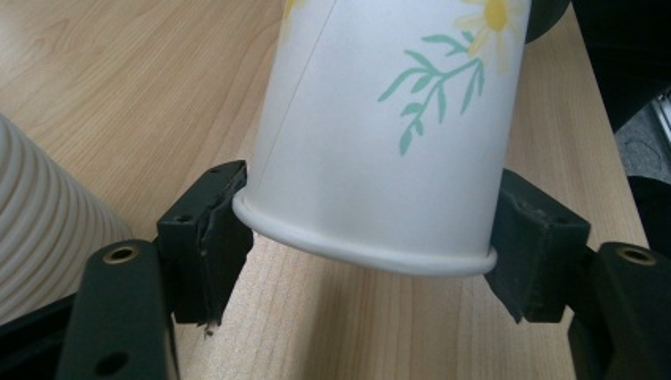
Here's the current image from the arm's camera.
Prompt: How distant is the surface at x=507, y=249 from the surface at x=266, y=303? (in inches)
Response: 4.3 in

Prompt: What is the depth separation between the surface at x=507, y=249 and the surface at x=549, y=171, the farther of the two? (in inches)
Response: 4.8 in

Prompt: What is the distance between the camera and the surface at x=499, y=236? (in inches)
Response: 2.7 in

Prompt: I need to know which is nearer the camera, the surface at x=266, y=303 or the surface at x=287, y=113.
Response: the surface at x=287, y=113

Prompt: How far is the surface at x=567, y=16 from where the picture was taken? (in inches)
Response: 10.7 in

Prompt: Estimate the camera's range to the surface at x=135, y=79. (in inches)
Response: 8.8 in

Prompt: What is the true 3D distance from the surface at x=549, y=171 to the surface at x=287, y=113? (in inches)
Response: 7.2 in

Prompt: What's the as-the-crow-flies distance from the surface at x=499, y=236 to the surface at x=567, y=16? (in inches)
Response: 11.6 in

